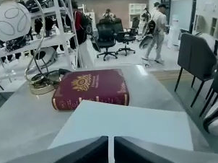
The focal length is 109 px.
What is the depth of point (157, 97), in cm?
34.0
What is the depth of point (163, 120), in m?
0.19
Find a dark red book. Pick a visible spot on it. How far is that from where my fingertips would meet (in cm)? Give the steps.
Where the fingertips would meet: at (118, 132), depth: about 11.0 cm
Dark red book: at (90, 89), depth: about 31.9 cm
Ahead = object depth - fingertip depth = 31.9 - 11.0 = 20.9 cm
Right of the fingertips: about -6.8 cm
Down from the fingertips: about -3.1 cm
Total distance = sqrt(ahead^2 + right^2 + down^2) = sqrt(20.9^2 + (-6.8)^2 + (-3.1)^2) = 22.2 cm
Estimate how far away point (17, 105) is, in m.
0.34
